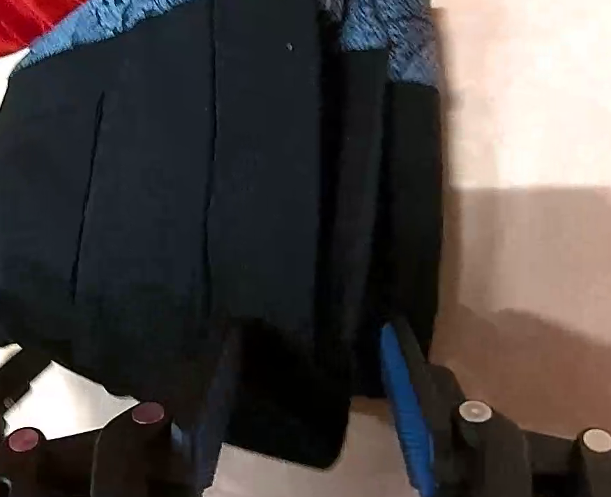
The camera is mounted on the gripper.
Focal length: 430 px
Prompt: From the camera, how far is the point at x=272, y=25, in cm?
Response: about 12.1 cm

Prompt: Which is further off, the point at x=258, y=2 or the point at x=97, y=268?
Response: the point at x=97, y=268

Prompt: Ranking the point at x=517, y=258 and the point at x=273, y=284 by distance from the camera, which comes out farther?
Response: the point at x=517, y=258

